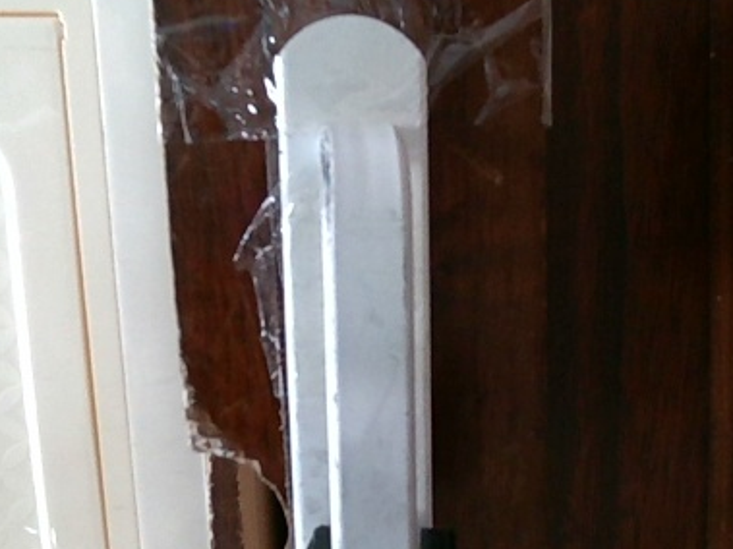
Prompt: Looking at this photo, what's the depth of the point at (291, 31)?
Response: 165 mm.

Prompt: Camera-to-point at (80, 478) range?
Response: 303 mm.

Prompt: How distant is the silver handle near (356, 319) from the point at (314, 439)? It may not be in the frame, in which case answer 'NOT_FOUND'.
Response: 35 mm.

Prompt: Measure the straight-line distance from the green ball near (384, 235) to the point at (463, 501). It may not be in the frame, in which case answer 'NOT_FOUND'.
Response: NOT_FOUND

